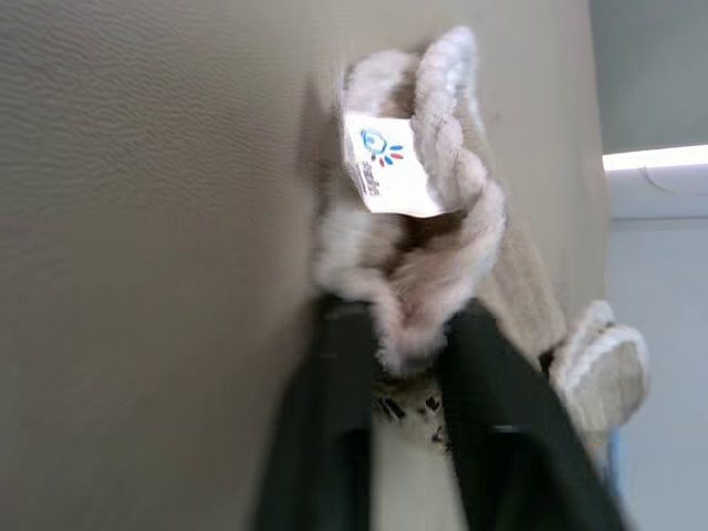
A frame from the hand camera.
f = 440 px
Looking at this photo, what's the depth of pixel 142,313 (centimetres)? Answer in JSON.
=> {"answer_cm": 6.4}
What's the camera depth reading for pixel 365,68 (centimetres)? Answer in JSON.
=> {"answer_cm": 10.0}
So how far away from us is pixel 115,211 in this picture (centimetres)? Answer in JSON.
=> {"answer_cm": 6.1}
